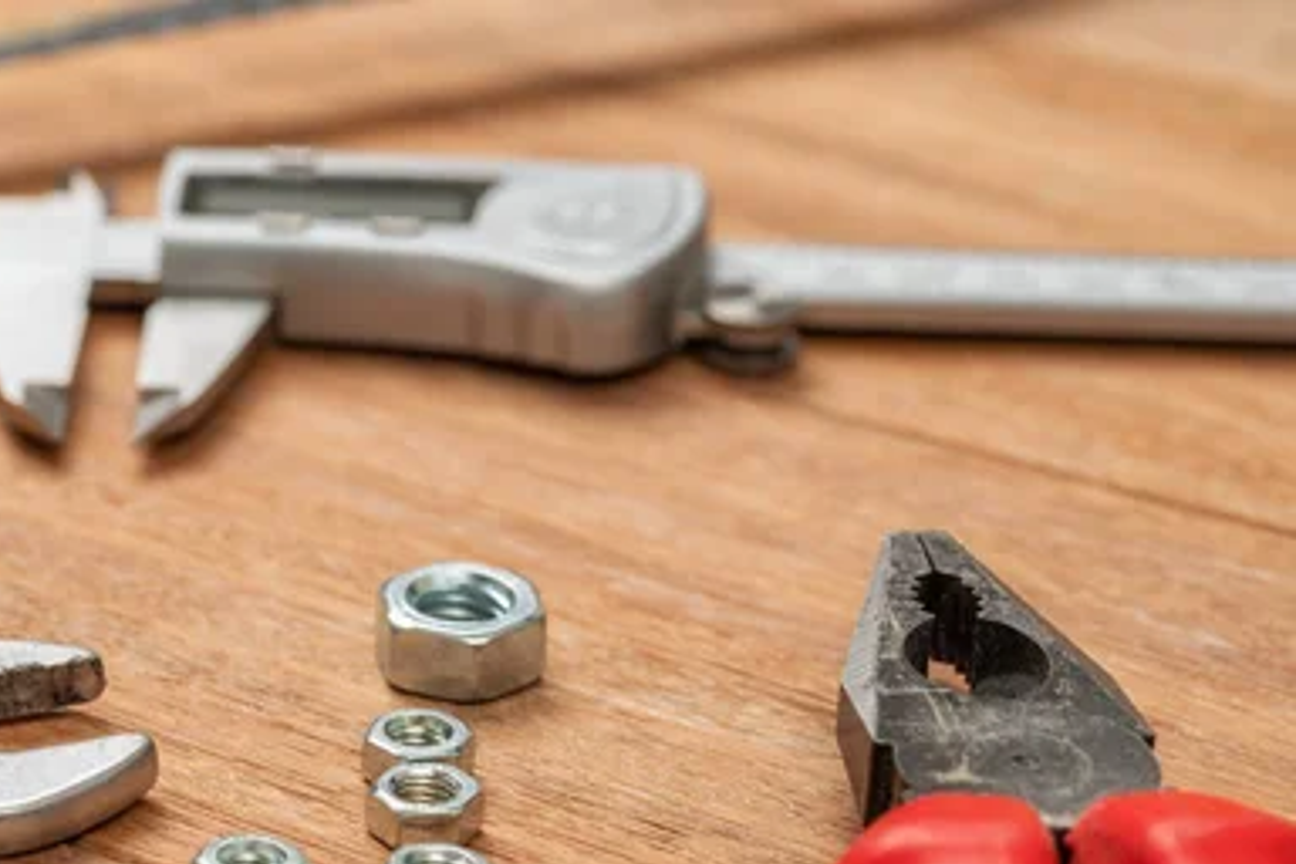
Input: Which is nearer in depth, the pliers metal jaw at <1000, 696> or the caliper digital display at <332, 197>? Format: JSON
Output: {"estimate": "pliers metal jaw"}
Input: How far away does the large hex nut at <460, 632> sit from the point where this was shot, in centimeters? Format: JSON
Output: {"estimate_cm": 46.0}
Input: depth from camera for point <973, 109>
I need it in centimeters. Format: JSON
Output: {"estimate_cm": 63.1}
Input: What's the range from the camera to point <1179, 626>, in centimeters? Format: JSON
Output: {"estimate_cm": 48.0}
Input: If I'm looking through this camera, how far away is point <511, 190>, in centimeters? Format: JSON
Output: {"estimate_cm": 54.9}
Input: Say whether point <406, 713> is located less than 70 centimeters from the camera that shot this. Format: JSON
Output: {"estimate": true}
